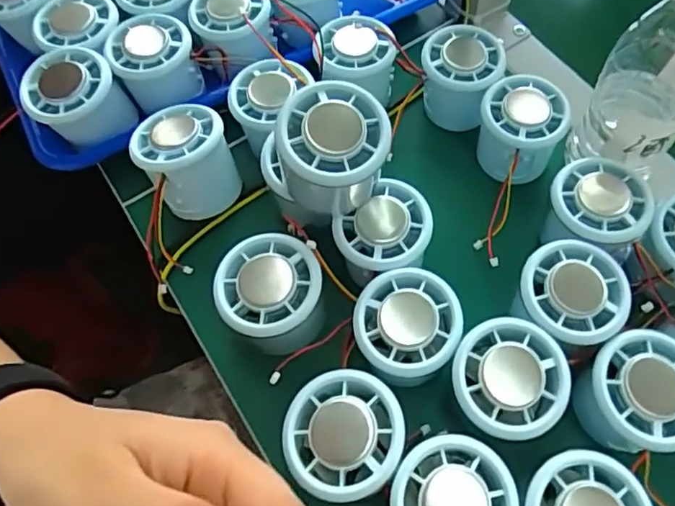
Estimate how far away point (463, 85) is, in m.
0.386
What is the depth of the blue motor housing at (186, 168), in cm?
36.5
